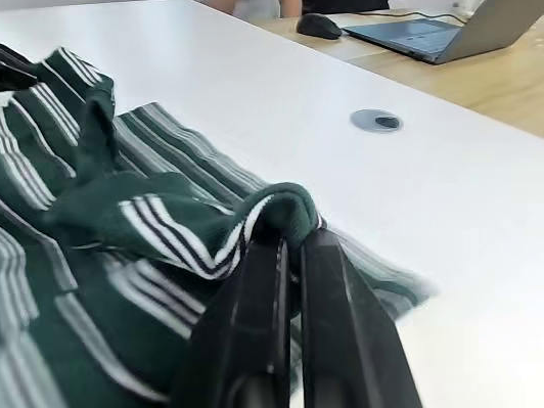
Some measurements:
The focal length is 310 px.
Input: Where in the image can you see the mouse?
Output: <318, 27>
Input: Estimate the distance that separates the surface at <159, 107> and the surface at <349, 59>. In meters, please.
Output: 0.351
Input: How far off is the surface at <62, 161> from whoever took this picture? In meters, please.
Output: 0.243
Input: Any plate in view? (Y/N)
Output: N
